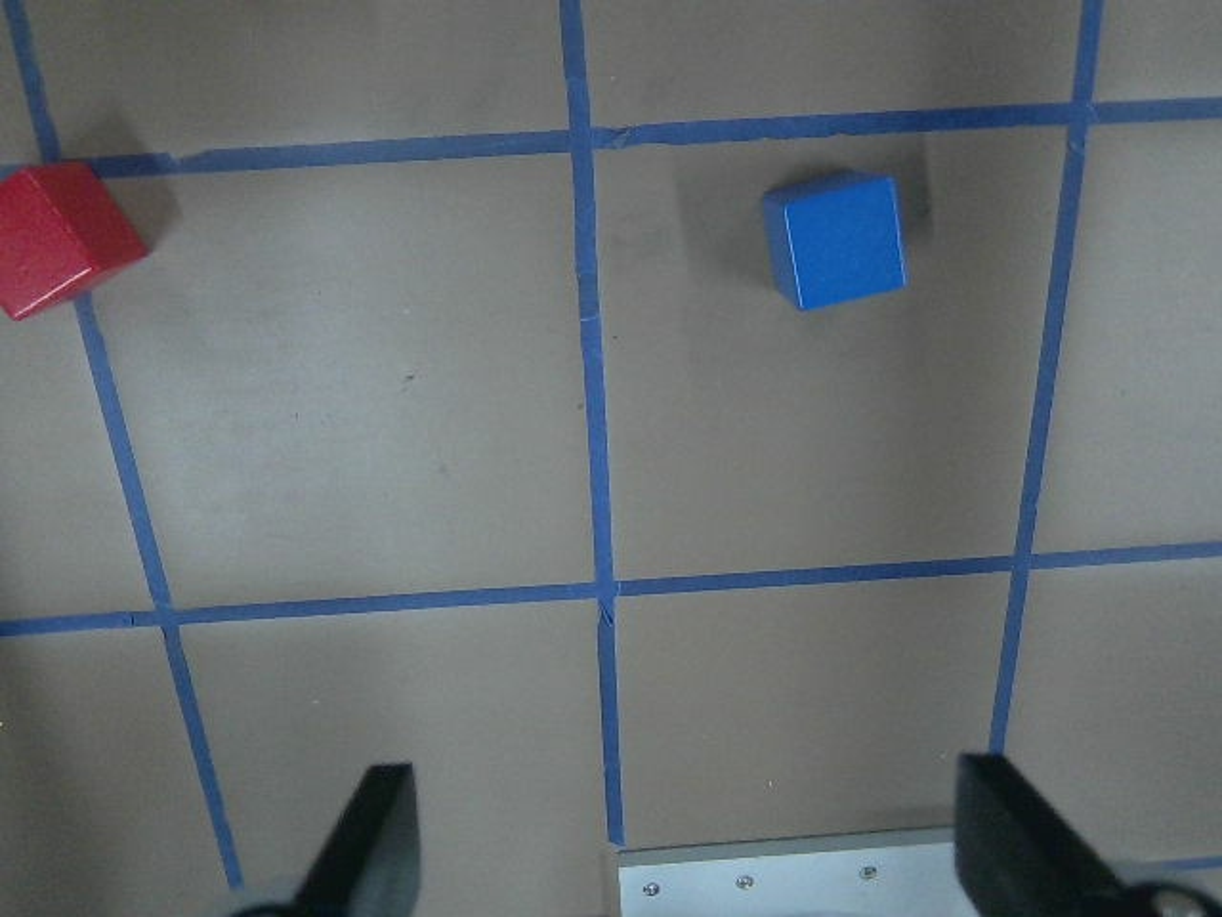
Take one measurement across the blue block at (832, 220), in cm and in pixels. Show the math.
Physical size ~ 5.6 cm
Edges: (826, 177), (845, 300)
Size in the image = sqrt((845 - 826)**2 + (300 - 177)**2) = 124 px
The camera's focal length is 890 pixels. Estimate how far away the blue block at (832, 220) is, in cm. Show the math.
Depth = focal length * physical size / size in the image = 890 * 5.6 / 124 = 40.2 cm
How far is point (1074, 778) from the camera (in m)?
0.562
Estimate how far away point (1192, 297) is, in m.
0.454
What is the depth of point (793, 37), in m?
0.403
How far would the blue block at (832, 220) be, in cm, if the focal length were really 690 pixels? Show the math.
Depth = focal length * physical size / size in the image = 690 * 5.6 / 124 = 31.2 cm
